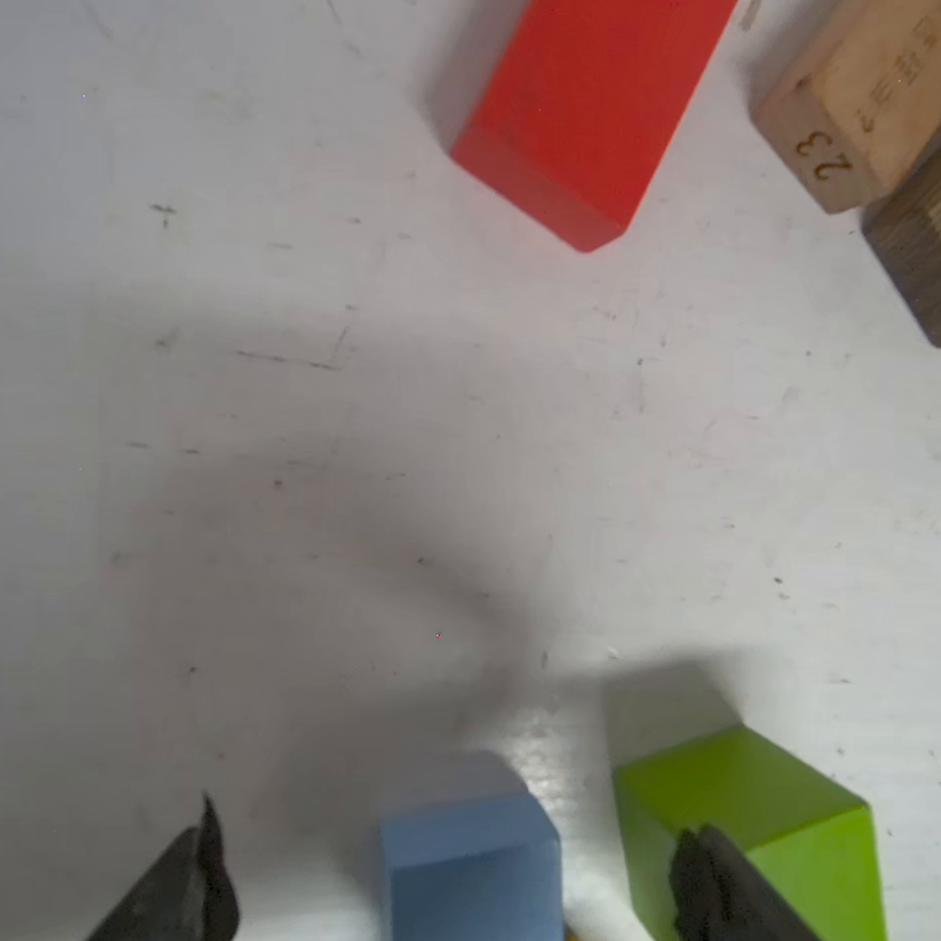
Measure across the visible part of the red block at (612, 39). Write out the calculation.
Physical size ≈ 2.9 cm
Edge pixels: (533, 1), (697, 81)
Apparent size = √((697 - 533)² + (81 - 1)²) = 182 px
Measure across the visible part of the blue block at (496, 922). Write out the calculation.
Physical size ≈ 2.9 cm
Edge pixels: (384, 928), (562, 919)
Apparent size = √((562 - 384)² + (928 - 919)²) = 178 px
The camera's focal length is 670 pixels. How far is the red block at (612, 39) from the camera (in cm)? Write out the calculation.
Distance = focal length · physical size / apparent size = 670 · 2.9 / 182 = 10.7 cm
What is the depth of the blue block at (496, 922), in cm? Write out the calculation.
Distance = focal length · physical size / apparent size = 670 · 2.9 / 178 = 10.9 cm
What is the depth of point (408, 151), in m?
0.11
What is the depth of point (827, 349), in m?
0.13
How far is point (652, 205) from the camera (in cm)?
12.1
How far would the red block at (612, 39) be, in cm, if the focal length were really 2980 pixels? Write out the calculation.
Distance = focal length · physical size / apparent size = 2980 · 2.9 / 182 = 47.5 cm
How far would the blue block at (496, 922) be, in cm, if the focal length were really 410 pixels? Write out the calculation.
Distance = focal length · physical size / apparent size = 410 · 2.9 / 178 = 6.7 cm
